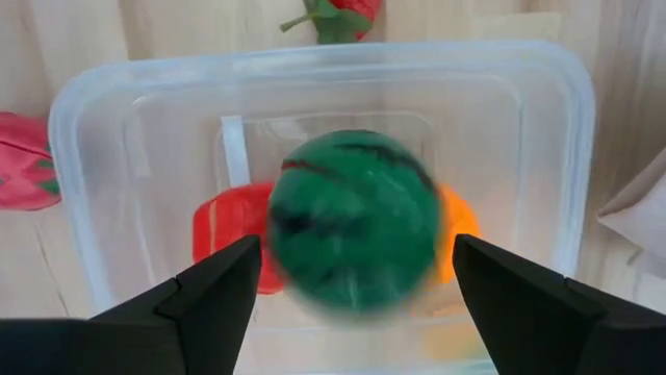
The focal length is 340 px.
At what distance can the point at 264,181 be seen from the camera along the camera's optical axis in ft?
0.638

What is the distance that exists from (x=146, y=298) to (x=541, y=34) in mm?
210

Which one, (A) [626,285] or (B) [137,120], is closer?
(B) [137,120]

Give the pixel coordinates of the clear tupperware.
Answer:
[93, 135]

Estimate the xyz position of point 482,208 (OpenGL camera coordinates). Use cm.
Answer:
(9.0, -1.1, -19.9)

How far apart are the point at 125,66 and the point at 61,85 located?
0.037m

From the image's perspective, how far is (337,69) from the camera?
179 mm

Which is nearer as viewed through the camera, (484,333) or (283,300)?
(484,333)

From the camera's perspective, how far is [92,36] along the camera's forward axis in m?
0.176

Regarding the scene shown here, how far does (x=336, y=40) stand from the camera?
16.7cm

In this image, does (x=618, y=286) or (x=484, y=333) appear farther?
(x=618, y=286)

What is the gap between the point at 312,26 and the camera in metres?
0.172

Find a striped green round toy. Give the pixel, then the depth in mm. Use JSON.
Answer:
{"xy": [354, 218], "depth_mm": 106}

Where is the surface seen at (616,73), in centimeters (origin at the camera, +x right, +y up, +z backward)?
(15.4, 6.3, -17.9)

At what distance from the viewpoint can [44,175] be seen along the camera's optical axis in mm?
157

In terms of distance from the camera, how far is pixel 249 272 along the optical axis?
93mm

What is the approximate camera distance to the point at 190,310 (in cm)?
6.2

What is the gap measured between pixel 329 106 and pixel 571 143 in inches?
5.44

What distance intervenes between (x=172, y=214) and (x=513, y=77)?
8.18 inches

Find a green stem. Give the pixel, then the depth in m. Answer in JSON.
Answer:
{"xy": [302, 19], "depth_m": 0.172}
